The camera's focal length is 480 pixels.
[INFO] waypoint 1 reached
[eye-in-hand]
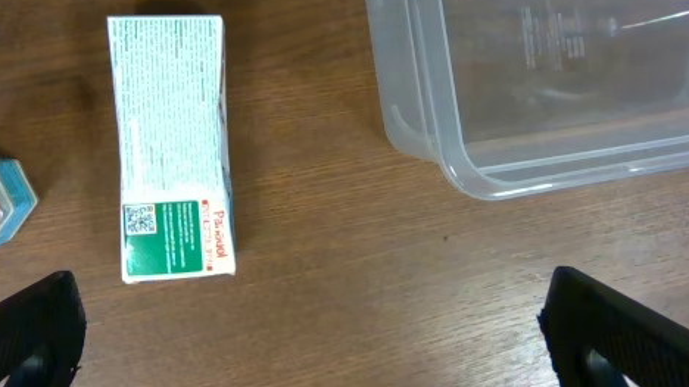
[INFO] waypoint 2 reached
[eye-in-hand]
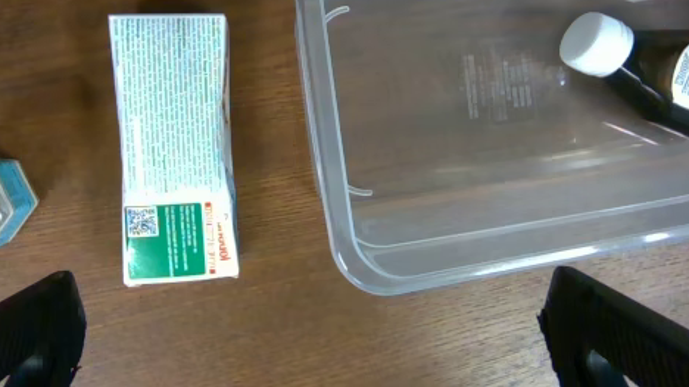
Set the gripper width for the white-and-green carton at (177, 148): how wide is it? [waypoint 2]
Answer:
Close to 47 mm.
